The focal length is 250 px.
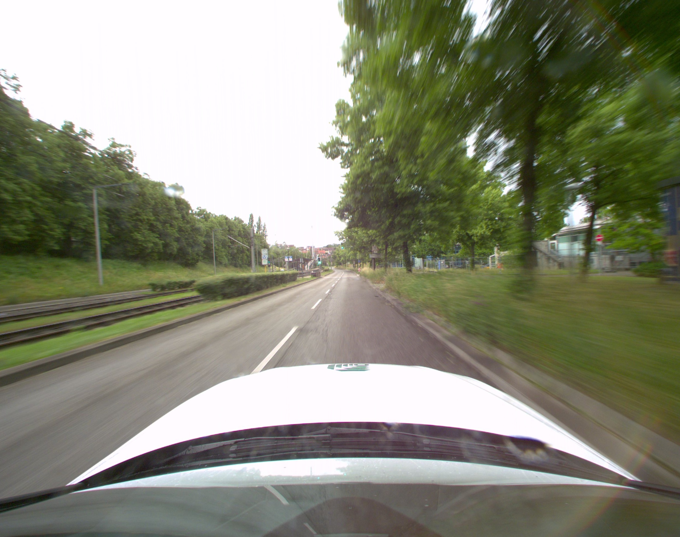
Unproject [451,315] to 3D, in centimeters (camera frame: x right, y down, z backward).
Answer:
(224, 101, -536)

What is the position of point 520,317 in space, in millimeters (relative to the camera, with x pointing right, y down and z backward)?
(2457, 702, -3550)

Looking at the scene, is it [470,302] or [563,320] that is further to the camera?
[470,302]

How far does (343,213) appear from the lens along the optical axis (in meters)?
15.0

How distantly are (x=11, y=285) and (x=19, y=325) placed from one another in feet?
61.7

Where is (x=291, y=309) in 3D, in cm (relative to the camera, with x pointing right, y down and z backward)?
(-205, 159, -971)

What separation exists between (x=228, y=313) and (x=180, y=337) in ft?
10.0

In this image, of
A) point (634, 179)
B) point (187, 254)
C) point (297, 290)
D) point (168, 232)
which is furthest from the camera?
point (187, 254)

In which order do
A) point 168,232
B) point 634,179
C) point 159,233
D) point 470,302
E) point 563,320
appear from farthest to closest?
point 159,233
point 168,232
point 634,179
point 470,302
point 563,320

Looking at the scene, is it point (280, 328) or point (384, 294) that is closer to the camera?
point (280, 328)

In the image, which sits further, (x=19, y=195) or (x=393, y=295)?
(x=19, y=195)

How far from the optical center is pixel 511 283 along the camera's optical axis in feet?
16.6

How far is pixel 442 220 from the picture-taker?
12.5 meters

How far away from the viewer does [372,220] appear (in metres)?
14.4

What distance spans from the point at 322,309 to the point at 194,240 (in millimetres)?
50479

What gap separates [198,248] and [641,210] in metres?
60.4

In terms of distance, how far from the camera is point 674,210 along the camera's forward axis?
9358mm

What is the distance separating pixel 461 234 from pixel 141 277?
134ft

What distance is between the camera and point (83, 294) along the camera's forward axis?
2307 centimetres

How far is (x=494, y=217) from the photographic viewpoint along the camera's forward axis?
27769 millimetres

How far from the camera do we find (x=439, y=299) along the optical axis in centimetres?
622

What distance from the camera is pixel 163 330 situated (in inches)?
252

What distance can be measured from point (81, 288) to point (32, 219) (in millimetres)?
7009
